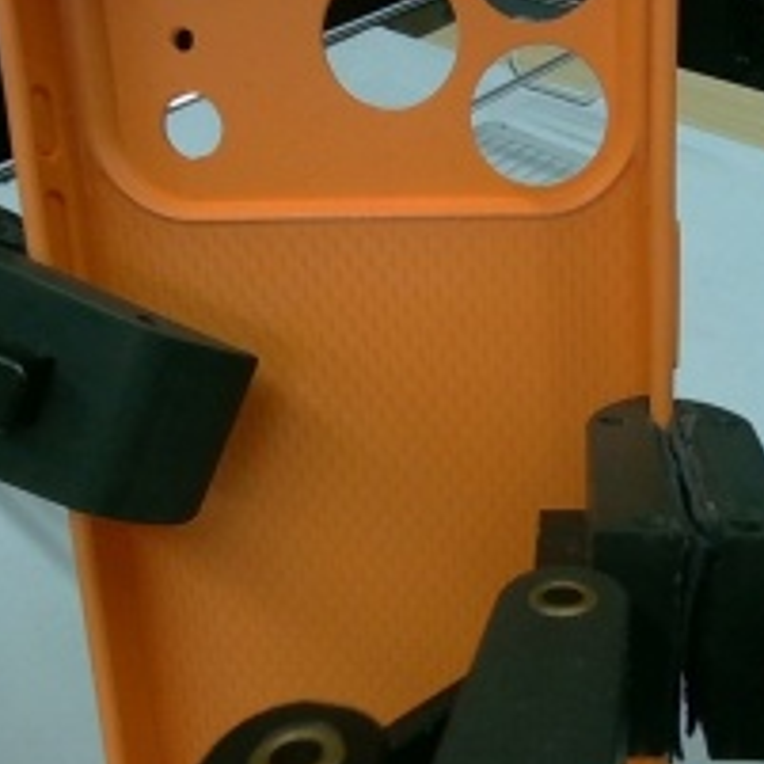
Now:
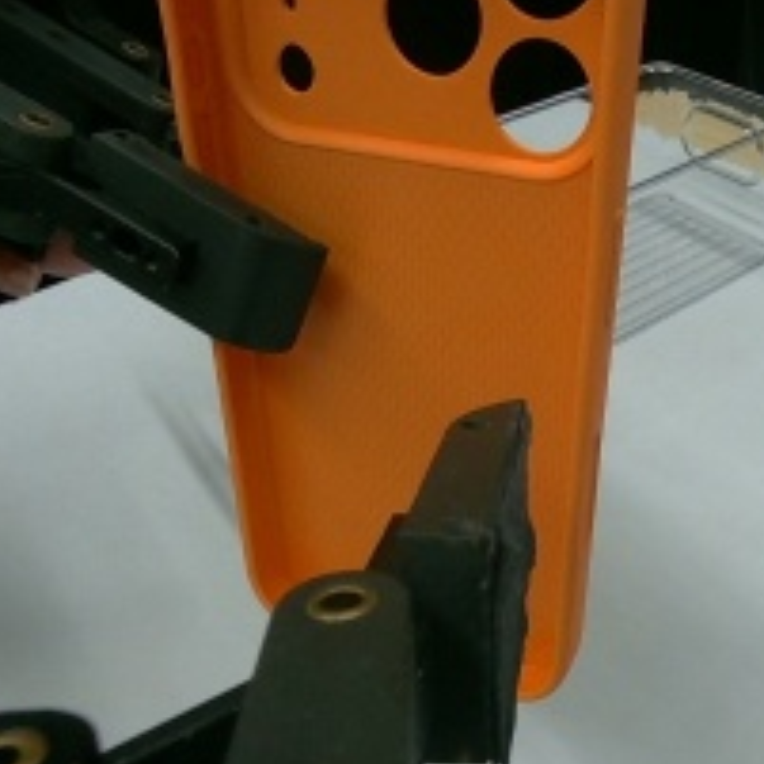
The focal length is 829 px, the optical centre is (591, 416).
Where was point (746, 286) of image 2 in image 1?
hidden
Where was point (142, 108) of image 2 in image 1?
moved
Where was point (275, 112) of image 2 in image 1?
moved
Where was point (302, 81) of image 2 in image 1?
moved
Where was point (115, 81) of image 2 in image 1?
moved
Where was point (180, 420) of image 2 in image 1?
out of view
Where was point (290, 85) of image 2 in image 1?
moved
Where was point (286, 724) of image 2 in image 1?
on the gripper
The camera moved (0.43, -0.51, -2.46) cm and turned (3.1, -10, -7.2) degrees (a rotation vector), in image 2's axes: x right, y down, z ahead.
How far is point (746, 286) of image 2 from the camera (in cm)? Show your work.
In image 1: hidden, so can't triangulate
Estimated depth ≈ 40.0 cm
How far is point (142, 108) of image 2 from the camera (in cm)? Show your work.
In image 1: it moved, so can't triangulate
Estimated depth ≈ 16.0 cm
